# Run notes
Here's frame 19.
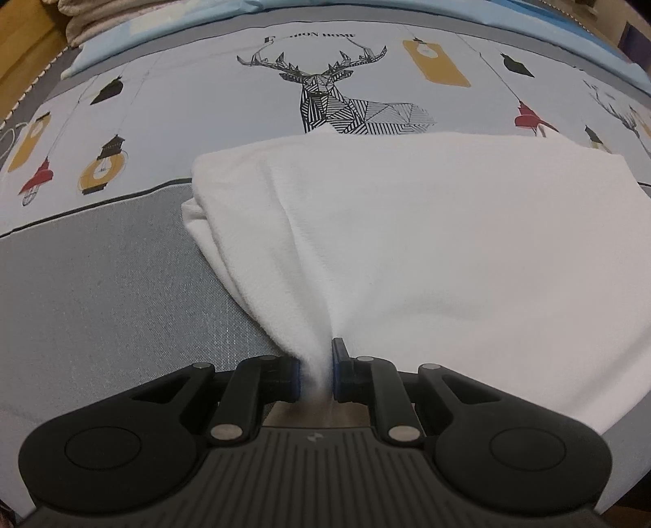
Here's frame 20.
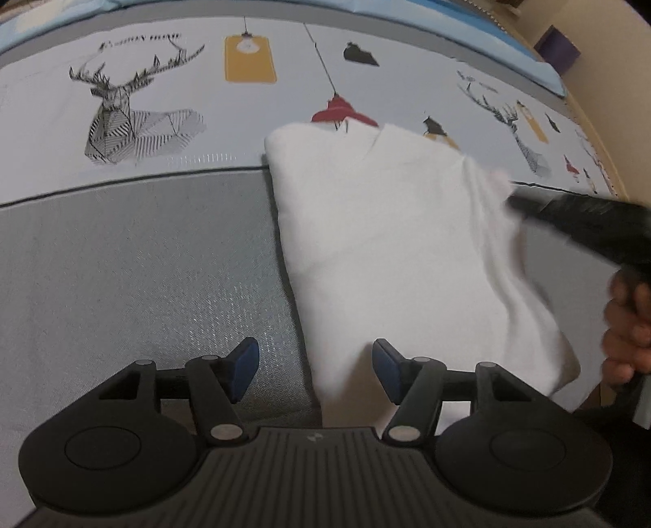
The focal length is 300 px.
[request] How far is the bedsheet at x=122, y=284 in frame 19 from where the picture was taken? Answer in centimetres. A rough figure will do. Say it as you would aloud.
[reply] Twenty centimetres
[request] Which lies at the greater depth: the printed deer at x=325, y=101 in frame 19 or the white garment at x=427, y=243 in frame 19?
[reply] The printed deer
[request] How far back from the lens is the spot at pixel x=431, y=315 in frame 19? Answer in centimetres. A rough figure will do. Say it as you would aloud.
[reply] Seventeen centimetres
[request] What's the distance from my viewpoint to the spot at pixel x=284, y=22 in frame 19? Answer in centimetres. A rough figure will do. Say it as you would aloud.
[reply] Thirty-five centimetres
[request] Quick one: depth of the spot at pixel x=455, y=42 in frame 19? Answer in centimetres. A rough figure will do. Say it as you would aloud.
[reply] Thirty-four centimetres
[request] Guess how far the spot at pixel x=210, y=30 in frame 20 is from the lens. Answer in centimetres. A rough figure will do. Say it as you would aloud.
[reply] Thirty-one centimetres
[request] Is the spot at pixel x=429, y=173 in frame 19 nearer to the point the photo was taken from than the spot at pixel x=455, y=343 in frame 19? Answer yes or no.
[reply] No
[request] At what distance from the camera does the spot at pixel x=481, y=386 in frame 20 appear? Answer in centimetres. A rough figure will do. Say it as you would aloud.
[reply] Eight centimetres
